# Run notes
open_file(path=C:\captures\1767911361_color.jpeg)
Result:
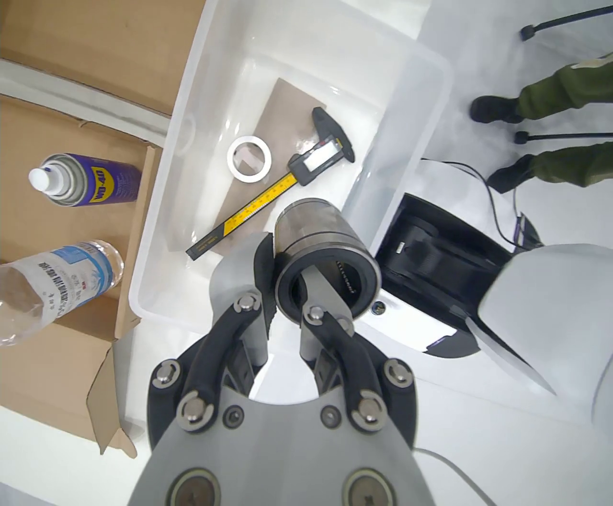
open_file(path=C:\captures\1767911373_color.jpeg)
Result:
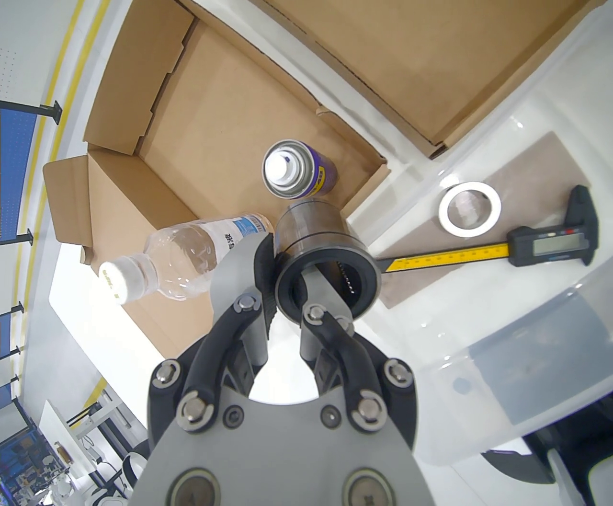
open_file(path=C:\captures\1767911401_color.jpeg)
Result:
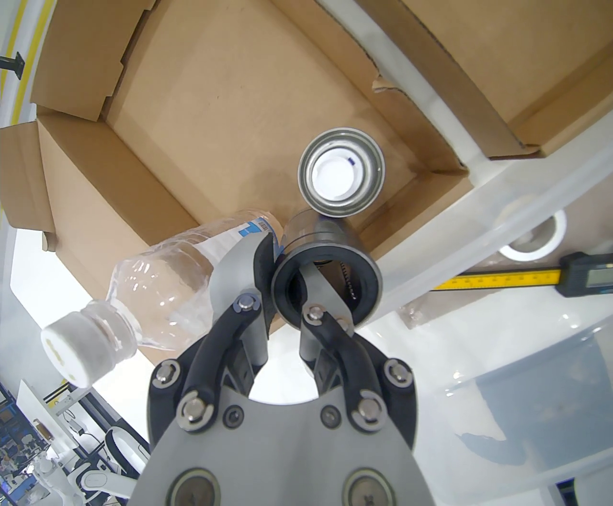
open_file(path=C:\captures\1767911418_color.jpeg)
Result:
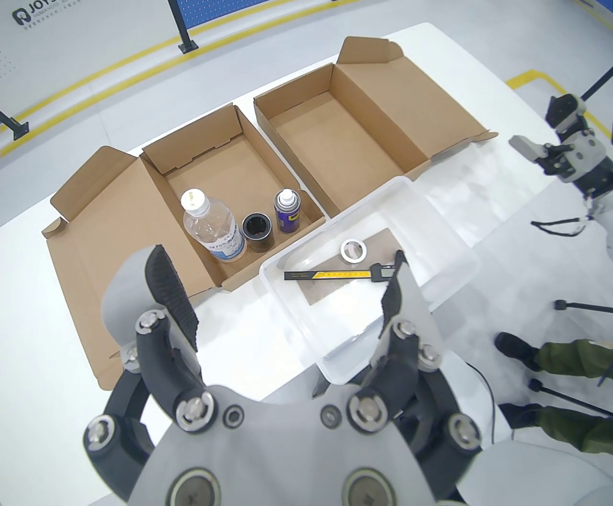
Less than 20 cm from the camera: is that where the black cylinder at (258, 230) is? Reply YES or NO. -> NO
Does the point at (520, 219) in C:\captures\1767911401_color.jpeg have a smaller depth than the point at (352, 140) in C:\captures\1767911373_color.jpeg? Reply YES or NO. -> YES
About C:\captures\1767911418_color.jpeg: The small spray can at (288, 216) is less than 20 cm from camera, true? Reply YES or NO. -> NO
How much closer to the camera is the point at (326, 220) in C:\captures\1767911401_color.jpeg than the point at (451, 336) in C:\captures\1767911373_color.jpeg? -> 12 cm
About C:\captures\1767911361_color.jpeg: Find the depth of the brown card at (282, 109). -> 26 cm
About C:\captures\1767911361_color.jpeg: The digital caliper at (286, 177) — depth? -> 27 cm
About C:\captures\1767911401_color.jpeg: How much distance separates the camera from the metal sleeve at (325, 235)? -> 12 cm
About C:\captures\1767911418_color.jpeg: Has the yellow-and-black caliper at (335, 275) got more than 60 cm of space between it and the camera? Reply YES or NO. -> NO
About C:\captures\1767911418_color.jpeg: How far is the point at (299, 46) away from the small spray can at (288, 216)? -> 220 cm
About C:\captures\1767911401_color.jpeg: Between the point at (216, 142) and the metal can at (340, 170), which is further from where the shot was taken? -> the point at (216, 142)
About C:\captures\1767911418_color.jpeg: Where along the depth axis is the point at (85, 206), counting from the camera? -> 44 cm
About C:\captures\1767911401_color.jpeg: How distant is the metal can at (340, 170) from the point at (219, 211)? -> 18 cm
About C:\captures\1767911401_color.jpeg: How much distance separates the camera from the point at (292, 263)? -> 12 cm
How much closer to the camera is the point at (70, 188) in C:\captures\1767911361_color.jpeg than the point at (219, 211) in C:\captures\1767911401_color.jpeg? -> 8 cm
